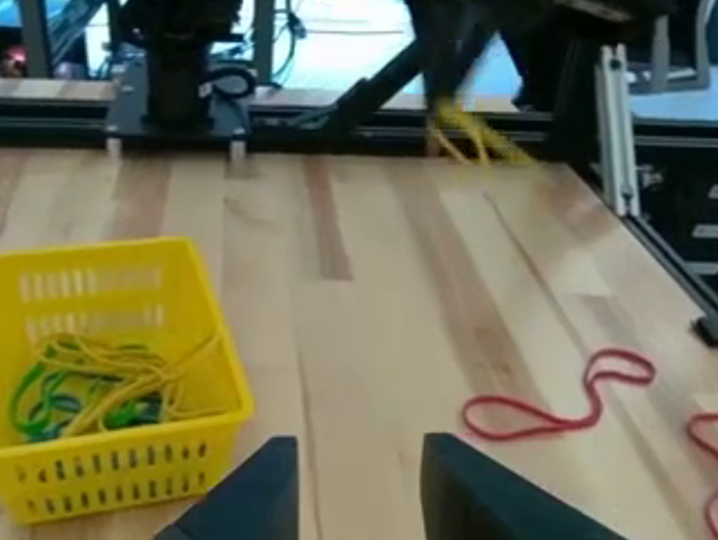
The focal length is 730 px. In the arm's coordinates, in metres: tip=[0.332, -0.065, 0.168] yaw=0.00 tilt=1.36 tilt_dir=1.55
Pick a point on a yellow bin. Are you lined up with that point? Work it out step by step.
Yellow bin: at (114, 291)
Going straight down, the gripper lands: below the image
Offset right in the image ≈ -0.105 m
Offset up in the image ≈ 0.271 m
Image right, in the arm's axes = (cos(yaw), sin(yaw)) = (cos(0.00), sin(0.00)) = (1.000, 0.000)
Image up, in the arm's axes = (-sin(yaw), cos(yaw)) = (0.000, 1.000)
Move = offset right × image right + offset up × image up = -0.105 × (1.000, 0.000) + 0.271 × (0.000, 1.000) = (-0.105, 0.271) m
New position = tip + move = (0.332, -0.065) + (-0.105, 0.271) = (0.227, 0.206) m
Length of the move = √((-0.105)² + 0.271²) = 0.291 m
Lined up (within 0.02 m)? 0.291 ≥ 0.02, so no
